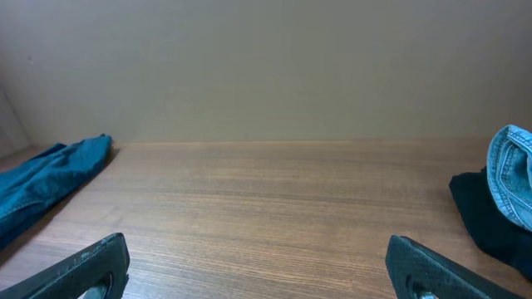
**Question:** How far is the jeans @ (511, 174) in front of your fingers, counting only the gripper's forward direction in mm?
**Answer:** The gripper's remaining advance to be level with the jeans @ (511, 174) is 181 millimetres.

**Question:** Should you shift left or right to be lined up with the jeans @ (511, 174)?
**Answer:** For alignment with the jeans @ (511, 174), the direction of travel is right.

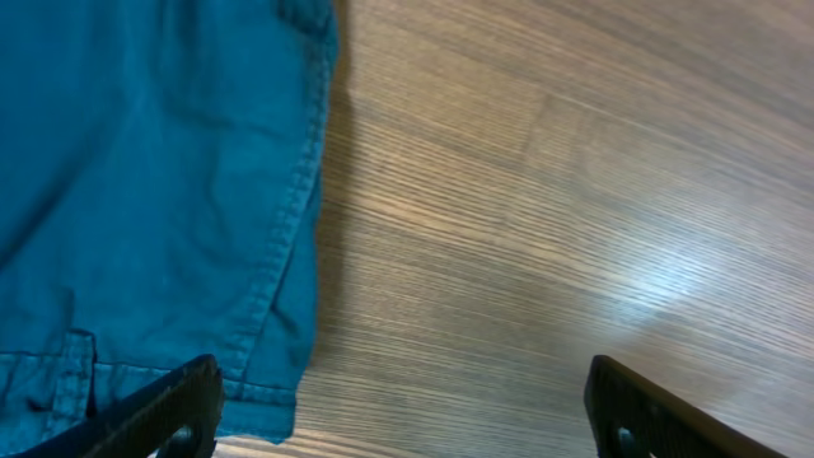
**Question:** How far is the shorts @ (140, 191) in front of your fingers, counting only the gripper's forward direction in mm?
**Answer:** The gripper's remaining advance to be level with the shorts @ (140, 191) is 71 millimetres.

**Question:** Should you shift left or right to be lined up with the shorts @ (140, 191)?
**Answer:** For alignment with the shorts @ (140, 191), the direction of travel is left.

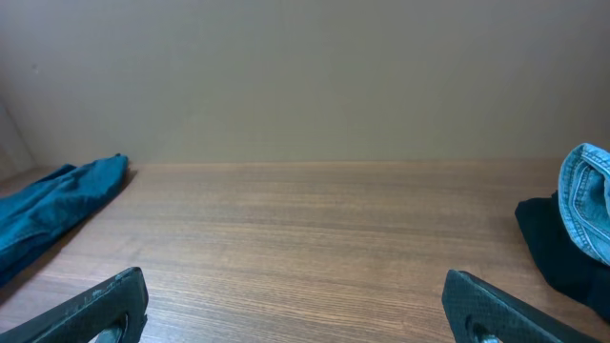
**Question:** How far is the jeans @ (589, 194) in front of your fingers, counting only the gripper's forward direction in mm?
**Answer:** The gripper's remaining advance to be level with the jeans @ (589, 194) is 181 millimetres.

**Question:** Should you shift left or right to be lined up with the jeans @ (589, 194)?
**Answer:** For alignment with the jeans @ (589, 194), the direction of travel is right.

